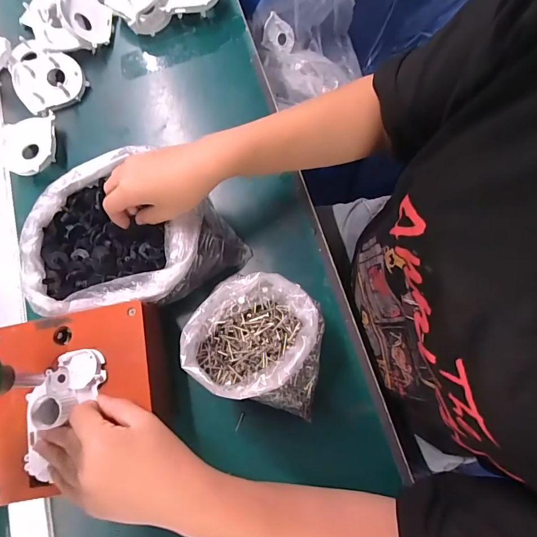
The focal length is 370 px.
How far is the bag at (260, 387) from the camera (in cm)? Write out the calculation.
Opposite edges: (263, 271), (263, 404)
Actual span ≈ 12.4 cm
Span in the image = 404 − 271 = 133 px
Distance from the camera = focal length × actual span / span in the image = 370 × 12.4 / 133 = 34.5 cm
